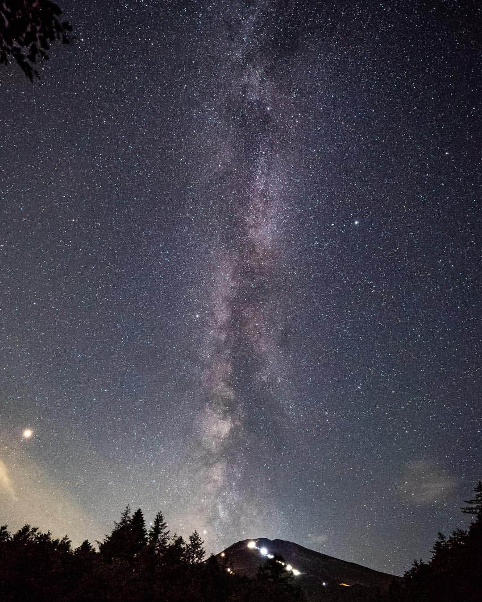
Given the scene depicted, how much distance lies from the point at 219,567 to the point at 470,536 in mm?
25200

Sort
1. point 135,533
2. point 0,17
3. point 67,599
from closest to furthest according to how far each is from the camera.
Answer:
point 0,17 → point 67,599 → point 135,533

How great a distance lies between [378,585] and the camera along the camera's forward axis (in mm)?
72438

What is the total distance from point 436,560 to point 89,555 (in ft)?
102

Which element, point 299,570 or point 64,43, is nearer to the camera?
point 64,43

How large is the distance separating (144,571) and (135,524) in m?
15.7

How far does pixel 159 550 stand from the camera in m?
28.4

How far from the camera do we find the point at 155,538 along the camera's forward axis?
35.8m

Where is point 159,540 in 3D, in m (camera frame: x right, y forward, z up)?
(-8.68, 33.44, -25.71)

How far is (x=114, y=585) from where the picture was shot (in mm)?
18703

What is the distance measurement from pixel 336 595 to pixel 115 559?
195ft

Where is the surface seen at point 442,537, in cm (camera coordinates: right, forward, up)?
(2336, 3609, -2734)

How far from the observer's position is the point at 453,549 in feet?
85.8

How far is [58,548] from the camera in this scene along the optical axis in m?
27.5

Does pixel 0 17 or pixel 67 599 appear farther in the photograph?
pixel 67 599

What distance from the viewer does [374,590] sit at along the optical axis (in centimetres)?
6088

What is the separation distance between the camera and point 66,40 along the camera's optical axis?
3.99 metres

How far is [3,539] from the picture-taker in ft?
111

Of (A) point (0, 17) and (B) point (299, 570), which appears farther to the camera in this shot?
(B) point (299, 570)

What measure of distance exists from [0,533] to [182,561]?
2976cm

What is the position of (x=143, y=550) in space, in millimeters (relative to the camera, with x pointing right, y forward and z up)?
(-8298, 26672, -21384)

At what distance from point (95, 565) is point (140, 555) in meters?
4.90

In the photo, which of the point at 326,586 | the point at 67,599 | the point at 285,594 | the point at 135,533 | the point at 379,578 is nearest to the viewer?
the point at 67,599
